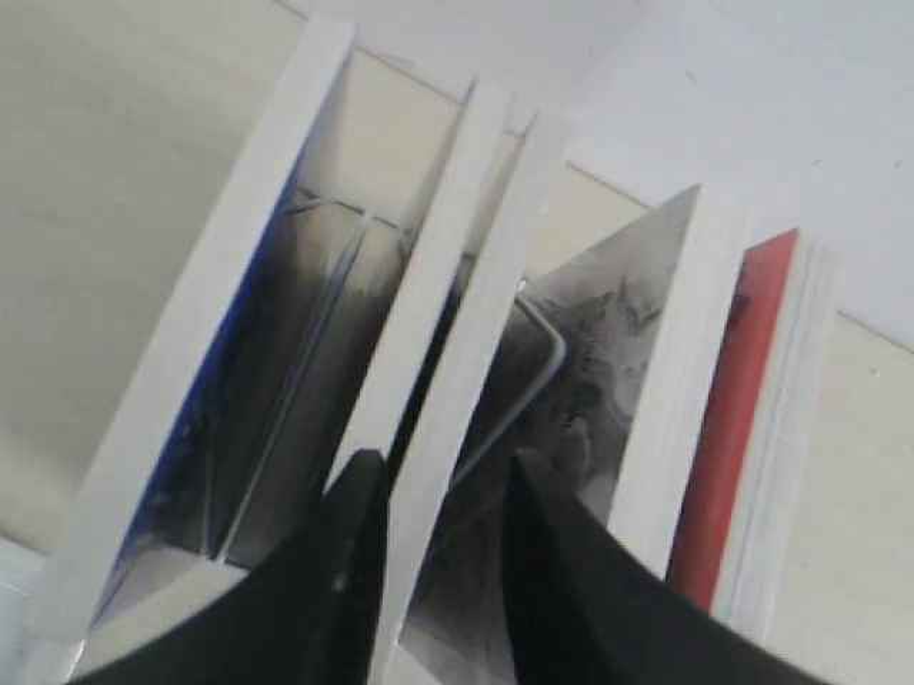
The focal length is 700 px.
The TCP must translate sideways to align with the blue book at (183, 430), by 5.9 cm to the left.
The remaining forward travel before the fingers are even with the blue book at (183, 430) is 3.6 cm.
